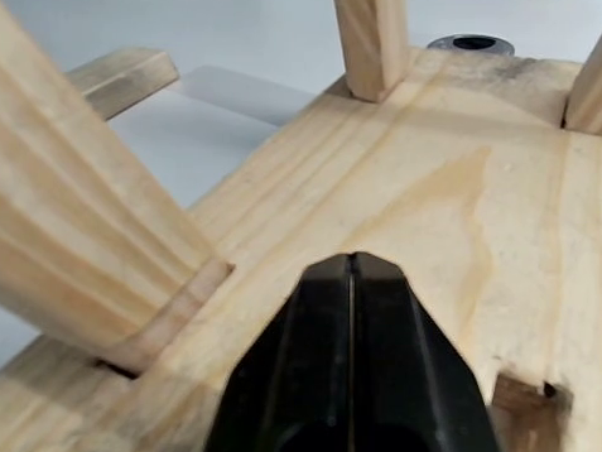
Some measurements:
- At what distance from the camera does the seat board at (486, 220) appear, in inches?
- 4.5 inches.
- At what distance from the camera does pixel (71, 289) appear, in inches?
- 3.1 inches.
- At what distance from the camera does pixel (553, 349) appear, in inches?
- 3.3 inches.
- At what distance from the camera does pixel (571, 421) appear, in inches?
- 2.8 inches.
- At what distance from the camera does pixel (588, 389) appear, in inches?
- 2.9 inches.
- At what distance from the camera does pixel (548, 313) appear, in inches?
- 3.5 inches.
